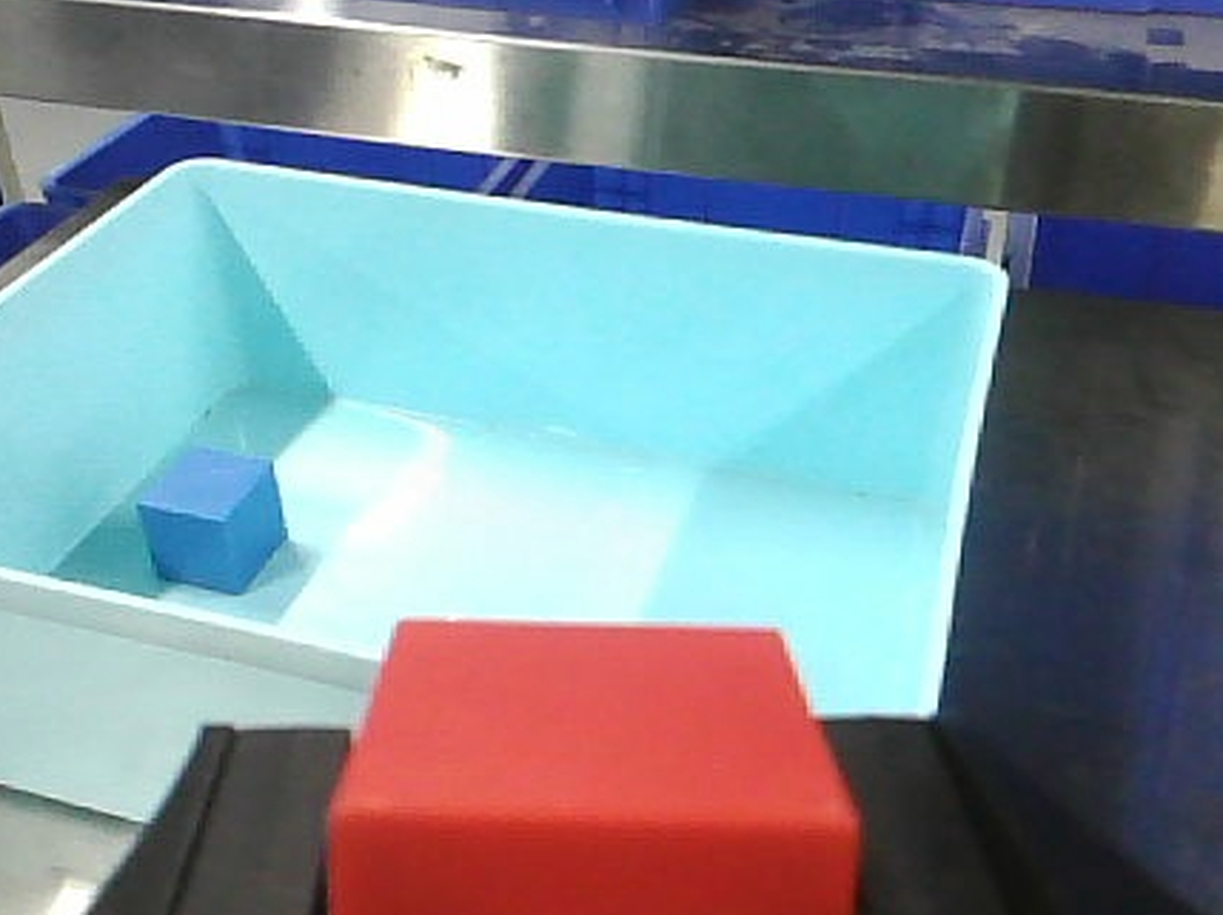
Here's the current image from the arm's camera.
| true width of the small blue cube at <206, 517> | 5.5 cm |
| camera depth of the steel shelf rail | 66.6 cm |
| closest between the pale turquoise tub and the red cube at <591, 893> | the red cube |
